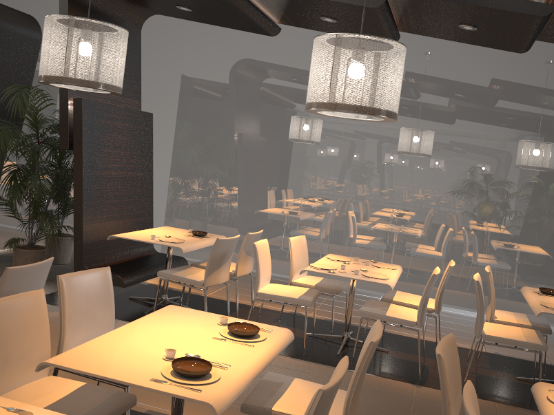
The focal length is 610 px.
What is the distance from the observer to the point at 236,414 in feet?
12.9

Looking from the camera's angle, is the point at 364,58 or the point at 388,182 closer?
the point at 364,58

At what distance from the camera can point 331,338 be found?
5779mm

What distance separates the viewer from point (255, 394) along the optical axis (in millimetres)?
3065

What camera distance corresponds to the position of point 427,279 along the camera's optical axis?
25.4 feet

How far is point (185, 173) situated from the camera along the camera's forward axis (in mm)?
8585

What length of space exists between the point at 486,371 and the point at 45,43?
456 centimetres

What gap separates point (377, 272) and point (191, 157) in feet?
12.8

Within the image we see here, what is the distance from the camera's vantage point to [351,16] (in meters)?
5.31

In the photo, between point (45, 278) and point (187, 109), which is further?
point (187, 109)

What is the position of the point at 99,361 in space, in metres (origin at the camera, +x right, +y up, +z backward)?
(-0.73, -0.63, -2.53)

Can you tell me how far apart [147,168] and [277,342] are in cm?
416

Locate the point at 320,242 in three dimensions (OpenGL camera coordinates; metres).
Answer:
(0.58, -0.46, -8.10)

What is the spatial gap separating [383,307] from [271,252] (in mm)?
3120

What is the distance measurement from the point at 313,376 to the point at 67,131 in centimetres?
314

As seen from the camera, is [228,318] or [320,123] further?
[320,123]

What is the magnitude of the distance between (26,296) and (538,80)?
21.2 feet

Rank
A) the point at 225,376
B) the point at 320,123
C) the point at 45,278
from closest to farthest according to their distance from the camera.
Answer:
1. the point at 225,376
2. the point at 45,278
3. the point at 320,123

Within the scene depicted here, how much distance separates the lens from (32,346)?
9.44 ft

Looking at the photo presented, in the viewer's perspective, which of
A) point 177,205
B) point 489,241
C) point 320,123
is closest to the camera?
point 489,241

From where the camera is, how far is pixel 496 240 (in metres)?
7.49

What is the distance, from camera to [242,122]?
8.32m

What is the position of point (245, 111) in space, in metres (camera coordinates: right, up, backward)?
(-0.43, 1.31, -8.30)
